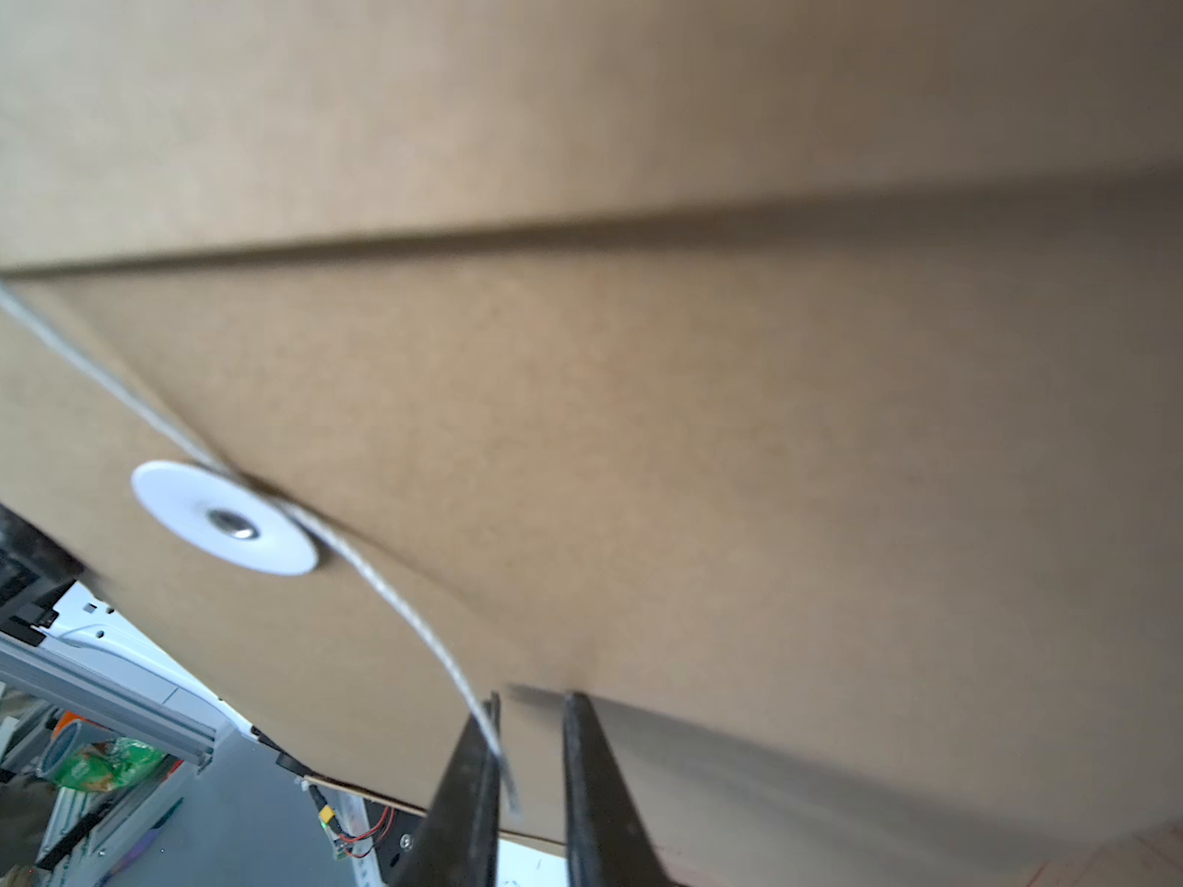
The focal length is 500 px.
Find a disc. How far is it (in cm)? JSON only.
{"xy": [210, 509], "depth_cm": 8.8}
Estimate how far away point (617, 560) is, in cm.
6.4
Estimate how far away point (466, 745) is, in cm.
7.9
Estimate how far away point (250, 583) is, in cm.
11.1
